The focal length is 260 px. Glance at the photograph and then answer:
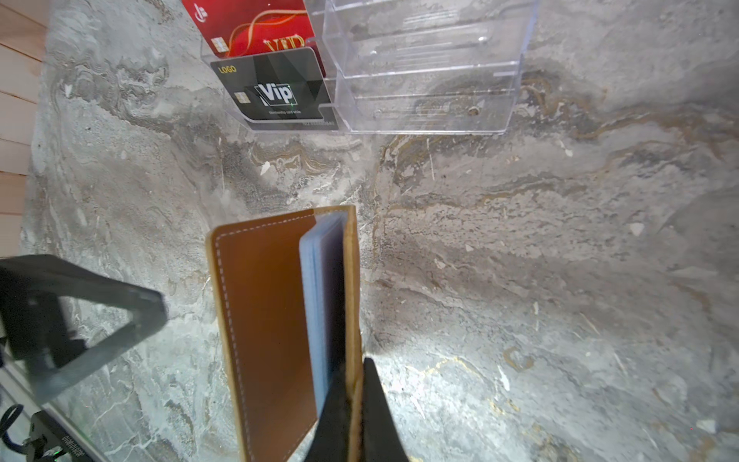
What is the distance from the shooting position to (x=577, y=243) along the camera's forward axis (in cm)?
13.7

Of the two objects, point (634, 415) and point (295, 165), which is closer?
point (634, 415)

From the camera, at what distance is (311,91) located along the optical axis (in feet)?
0.565

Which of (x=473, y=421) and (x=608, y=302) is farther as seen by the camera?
(x=473, y=421)

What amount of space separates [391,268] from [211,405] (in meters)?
0.207

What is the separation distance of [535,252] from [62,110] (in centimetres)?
59.5

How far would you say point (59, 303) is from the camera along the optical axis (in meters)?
0.130

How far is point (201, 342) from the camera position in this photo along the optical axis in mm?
242

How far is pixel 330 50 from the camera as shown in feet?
0.496

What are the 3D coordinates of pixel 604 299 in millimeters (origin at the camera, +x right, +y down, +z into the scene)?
(129, 35, 131)

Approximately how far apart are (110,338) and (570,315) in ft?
0.745

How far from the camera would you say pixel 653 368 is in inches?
4.86

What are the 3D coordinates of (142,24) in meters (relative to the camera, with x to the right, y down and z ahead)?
(-0.246, -0.223, 0.302)

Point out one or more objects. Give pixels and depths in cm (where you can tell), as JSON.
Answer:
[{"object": "red card", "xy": [256, 28], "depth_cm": 16.0}, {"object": "clear acrylic stepped rack", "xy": [427, 80]}, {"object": "grey marbled counter", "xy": [520, 240], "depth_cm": 14.6}, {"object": "clear plastic sleeves", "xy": [320, 280]}]

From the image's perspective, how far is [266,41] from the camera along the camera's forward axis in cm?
16.6

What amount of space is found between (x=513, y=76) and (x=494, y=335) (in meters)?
0.143

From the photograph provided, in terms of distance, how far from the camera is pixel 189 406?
0.803 ft

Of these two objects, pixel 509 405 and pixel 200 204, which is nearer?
pixel 509 405
